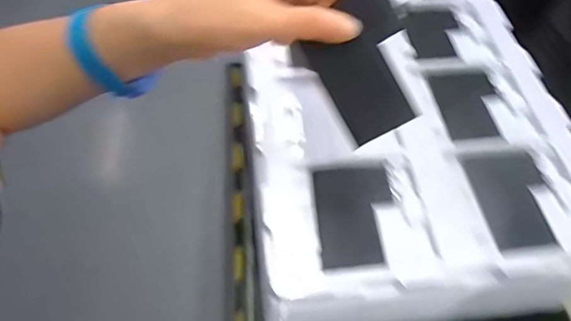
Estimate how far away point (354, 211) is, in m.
0.333
